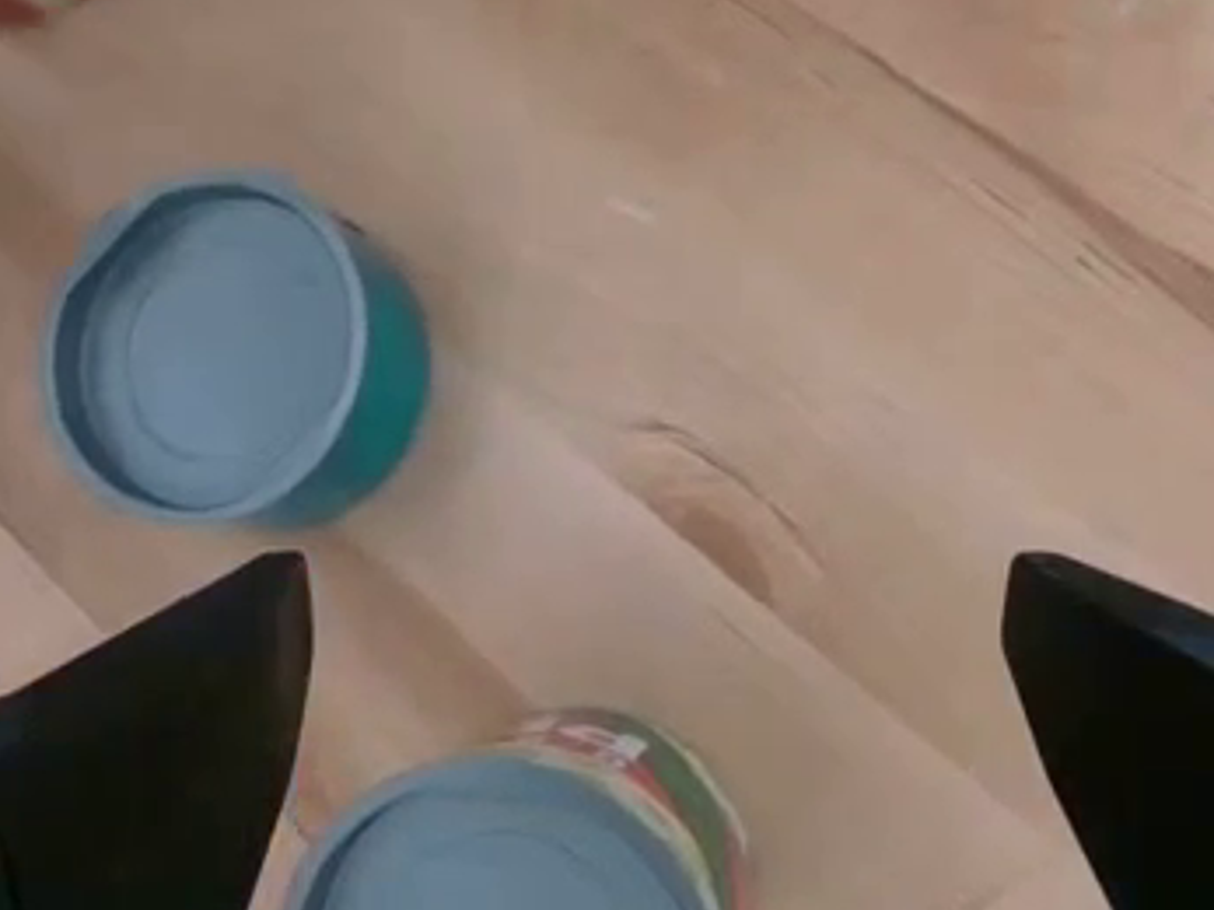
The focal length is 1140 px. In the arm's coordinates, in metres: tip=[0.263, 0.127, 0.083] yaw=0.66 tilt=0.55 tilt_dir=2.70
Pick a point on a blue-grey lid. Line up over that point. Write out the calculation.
Blue-grey lid: at (495, 904)
Spot straight below the gripper: (777, 571)
Offset right in the picture: about -0.034 m
Offset up in the picture: about -0.046 m
Picture right, in the arm's axes = (cos(yaw), sin(yaw)) = (cos(0.66), sin(0.66)) = (0.790, 0.613)
Picture up, in the arm's axes = (-sin(yaw), cos(yaw)) = (-0.613, 0.790)
Move = offset right * picture right + offset up * picture up = -0.034 * (0.790, 0.613) + (-0.046) * (-0.613, 0.790) = (0.001, -0.057) m
Goal = tip + move = (0.263, 0.127) + (0.001, -0.057) = (0.264, 0.070) m
Length of the move = sqrt(0.001^2 + (-0.057)^2) = 0.057 m
Lined up before moving (within 0.02 m)? 0.057 >= 0.02, so no
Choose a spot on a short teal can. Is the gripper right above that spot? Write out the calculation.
Short teal can: at (239, 337)
Spot straight below the gripper: (777, 571)
Offset right in the picture: about -0.092 m
Offset up in the picture: about 0.041 m
Picture right, in the arm's axes = (cos(yaw), sin(yaw)) = (cos(0.66), sin(0.66)) = (0.790, 0.613)
Picture up, in the arm's axes = (-sin(yaw), cos(yaw)) = (-0.613, 0.790)
Move = offset right * picture right + offset up * picture up = -0.092 * (0.790, 0.613) + 0.041 * (-0.613, 0.790) = (-0.098, -0.024) m
Goal = tip + move = (0.263, 0.127) + (-0.098, -0.024) = (0.165, 0.103) m
Length of the move = sqrt((-0.098)^2 + (-0.024)^2) = 0.101 m
Lined up (within 0.02 m)? 0.101 >= 0.02, so no
